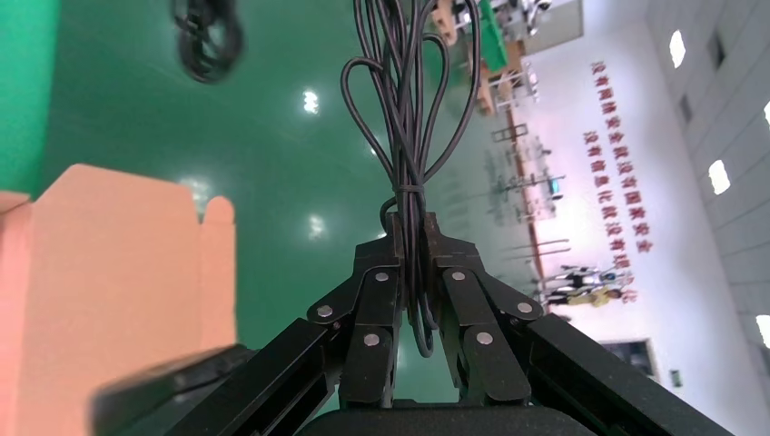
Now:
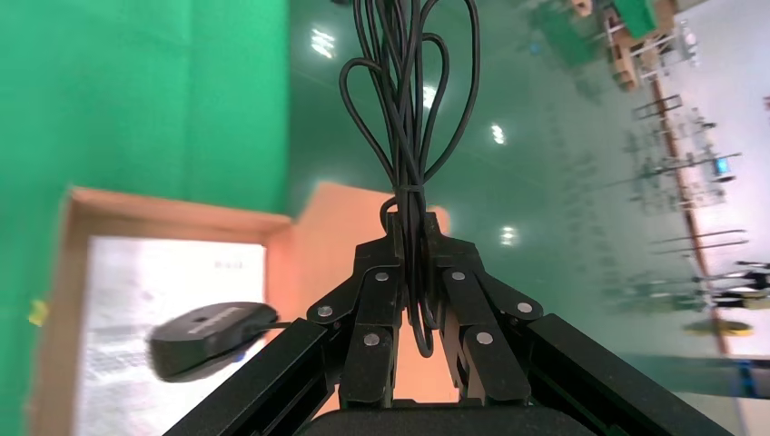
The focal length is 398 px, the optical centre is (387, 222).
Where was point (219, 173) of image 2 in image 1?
out of view
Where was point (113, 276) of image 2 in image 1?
out of view
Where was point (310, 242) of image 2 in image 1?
[53, 222]
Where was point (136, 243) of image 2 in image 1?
out of view
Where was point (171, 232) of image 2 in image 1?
out of view
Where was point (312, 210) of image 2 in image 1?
[60, 190]
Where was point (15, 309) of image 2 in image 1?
out of view
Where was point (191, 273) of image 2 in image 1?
out of view
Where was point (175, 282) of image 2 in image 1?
out of view
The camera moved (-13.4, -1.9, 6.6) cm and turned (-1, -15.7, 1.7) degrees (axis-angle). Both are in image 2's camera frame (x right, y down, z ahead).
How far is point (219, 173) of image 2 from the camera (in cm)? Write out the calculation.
Match in image 1: out of view, so can't triangulate
Depth ≈ 39.6 cm
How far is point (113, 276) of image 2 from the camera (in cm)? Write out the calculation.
Match in image 1: out of view, so can't triangulate
Depth ≈ 31.6 cm
